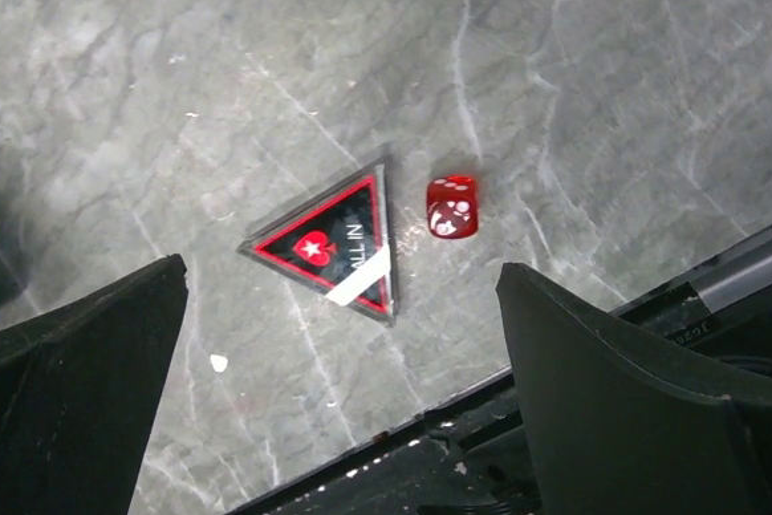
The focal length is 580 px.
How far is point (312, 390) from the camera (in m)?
0.26
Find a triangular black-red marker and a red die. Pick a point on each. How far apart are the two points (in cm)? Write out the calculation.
Triangular black-red marker: pixel (325, 243), depth ~ 22.2 cm
Red die: pixel (451, 193), depth ~ 19.9 cm
Gap across the image ~ 4.9 cm
Depth gap = 22.2 - 19.9 = 2.3 cm
Distance = sqrt(gap across the image**2 + depth gap**2) = sqrt(4.9**2 + 2.3**2) = 5.4 cm
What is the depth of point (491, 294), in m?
0.23
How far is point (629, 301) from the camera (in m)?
0.22
